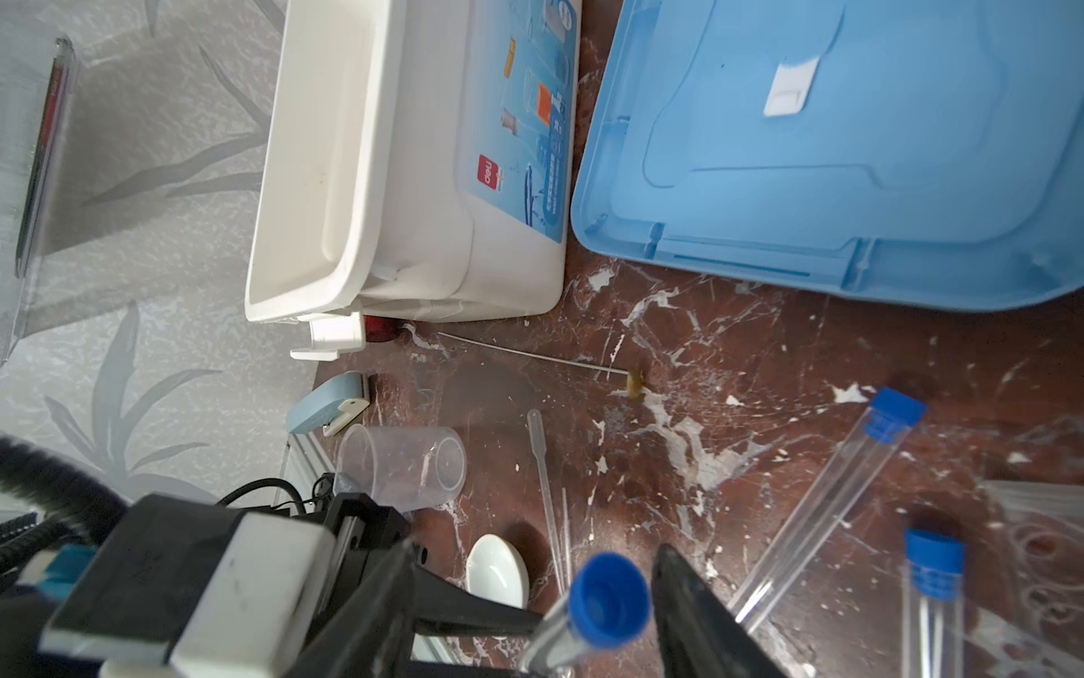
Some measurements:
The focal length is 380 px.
The blue cap seen at (607, 596) measures 1.8 centimeters across.
Checking the blue cap seen at (607, 596) against the thin metal rod seen at (483, 344), the one with less depth is the blue cap.
